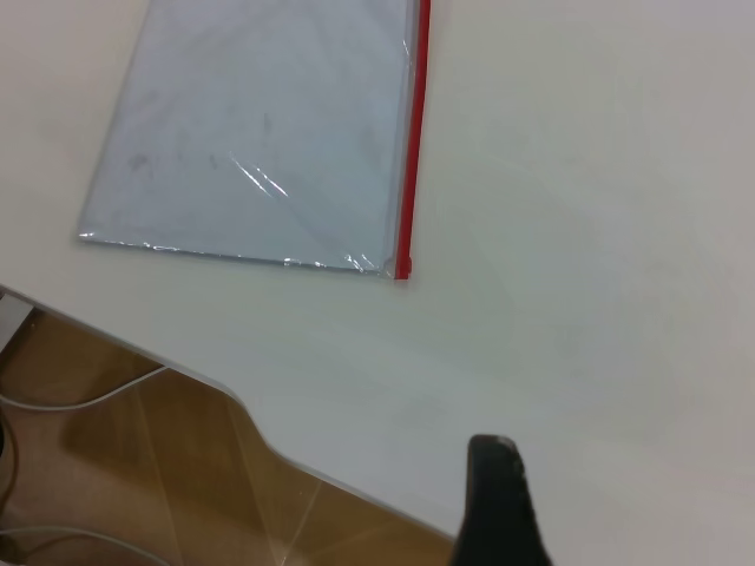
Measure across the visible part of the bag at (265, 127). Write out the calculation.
True span ~ 22.7 cm
Endpoints: (114, 114), (411, 140)
Apparent span = sqrt((411 - 114)**2 + (140 - 114)**2) = 298 px
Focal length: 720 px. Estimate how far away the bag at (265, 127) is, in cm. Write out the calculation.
Distance from the camera = focal length * true span / apparent span = 720 * 22.7 / 298 = 54.8 cm
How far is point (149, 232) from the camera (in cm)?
51.1
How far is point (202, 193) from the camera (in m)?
0.524
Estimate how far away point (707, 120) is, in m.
0.564
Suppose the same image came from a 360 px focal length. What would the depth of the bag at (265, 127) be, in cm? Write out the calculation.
Distance from the camera = focal length * true span / apparent span = 360 * 22.7 / 298 = 27.4 cm
